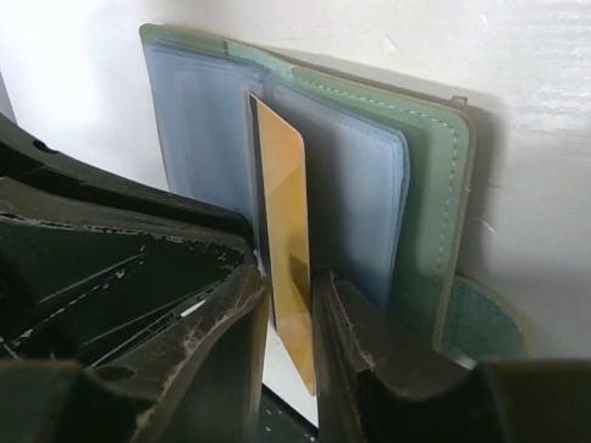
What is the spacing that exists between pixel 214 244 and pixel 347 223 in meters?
0.051

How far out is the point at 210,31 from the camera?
187 millimetres

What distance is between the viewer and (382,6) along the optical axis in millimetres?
122

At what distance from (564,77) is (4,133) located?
0.173 m

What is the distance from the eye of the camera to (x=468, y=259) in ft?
0.416

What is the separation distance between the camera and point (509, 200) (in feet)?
0.367

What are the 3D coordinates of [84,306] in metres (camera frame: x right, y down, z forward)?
(-0.068, 0.028, 0.171)

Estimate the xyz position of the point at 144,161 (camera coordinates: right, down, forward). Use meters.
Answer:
(-0.082, -0.033, 0.287)

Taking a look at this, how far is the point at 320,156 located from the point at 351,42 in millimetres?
31

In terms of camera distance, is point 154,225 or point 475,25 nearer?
point 475,25

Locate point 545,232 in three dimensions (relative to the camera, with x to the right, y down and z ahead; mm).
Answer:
(51, 2, 108)

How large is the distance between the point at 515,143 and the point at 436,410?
80 mm

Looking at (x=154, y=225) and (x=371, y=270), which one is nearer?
(x=371, y=270)

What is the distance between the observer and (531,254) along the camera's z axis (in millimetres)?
112

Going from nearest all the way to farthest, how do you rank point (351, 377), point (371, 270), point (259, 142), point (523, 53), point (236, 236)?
point (351, 377), point (523, 53), point (371, 270), point (259, 142), point (236, 236)

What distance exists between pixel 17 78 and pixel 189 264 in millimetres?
410

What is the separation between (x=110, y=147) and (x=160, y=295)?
0.180 meters

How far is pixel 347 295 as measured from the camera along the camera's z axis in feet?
0.376

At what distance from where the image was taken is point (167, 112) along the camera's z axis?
0.216m

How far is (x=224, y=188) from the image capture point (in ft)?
0.653

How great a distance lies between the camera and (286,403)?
0.242 m

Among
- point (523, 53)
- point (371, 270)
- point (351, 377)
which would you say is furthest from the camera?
point (371, 270)

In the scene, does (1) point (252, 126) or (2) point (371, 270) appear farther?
(1) point (252, 126)
